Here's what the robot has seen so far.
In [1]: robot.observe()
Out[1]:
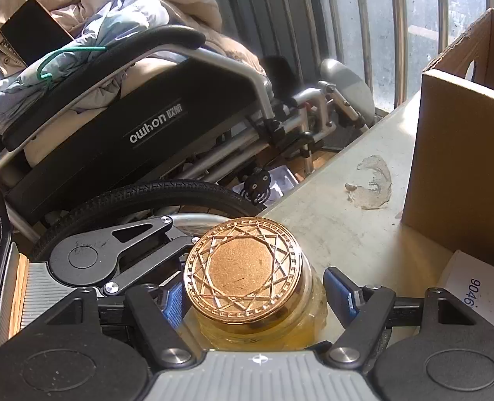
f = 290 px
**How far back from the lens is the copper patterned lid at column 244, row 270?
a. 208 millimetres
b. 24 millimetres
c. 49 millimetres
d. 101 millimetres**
d

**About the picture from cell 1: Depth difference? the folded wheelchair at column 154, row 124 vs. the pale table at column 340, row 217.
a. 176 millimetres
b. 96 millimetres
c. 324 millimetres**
a

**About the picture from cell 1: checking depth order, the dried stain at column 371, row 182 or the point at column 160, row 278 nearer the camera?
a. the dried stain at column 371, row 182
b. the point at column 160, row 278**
b

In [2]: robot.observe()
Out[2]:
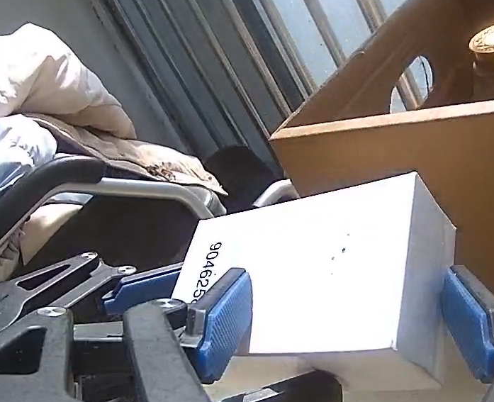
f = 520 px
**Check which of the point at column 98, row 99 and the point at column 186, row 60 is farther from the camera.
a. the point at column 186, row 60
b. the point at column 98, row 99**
a

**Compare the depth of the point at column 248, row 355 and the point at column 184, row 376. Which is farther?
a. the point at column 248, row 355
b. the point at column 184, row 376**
a

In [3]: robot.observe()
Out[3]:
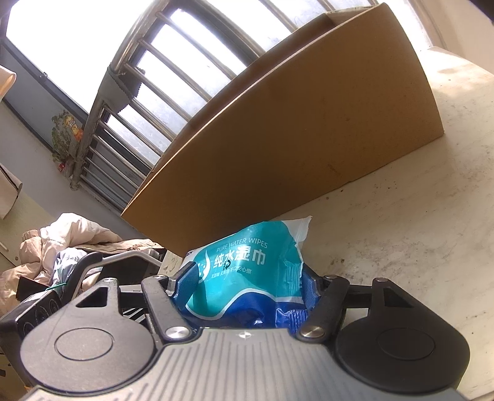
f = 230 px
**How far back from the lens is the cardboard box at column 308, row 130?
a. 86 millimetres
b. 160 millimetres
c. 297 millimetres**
b

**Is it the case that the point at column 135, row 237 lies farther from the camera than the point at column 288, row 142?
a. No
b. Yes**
b

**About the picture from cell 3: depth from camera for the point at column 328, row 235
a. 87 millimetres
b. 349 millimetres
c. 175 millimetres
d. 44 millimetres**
c

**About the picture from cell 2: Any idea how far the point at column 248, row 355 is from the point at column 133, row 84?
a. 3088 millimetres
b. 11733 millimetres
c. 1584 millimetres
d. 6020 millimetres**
c

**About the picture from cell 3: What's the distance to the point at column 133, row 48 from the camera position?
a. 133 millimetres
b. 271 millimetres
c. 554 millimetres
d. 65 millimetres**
c

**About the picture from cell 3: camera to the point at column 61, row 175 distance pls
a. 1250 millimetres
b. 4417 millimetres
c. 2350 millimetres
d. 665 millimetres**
a

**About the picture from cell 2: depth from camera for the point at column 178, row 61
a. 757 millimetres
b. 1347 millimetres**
b

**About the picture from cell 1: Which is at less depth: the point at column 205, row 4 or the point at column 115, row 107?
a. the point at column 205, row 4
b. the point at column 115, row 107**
b

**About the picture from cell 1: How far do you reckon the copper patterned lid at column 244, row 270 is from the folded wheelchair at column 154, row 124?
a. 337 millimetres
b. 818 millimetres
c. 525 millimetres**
a

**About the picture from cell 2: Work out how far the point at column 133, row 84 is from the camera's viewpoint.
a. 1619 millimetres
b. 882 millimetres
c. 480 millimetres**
a

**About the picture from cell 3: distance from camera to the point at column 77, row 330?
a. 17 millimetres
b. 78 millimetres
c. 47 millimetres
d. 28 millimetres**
c

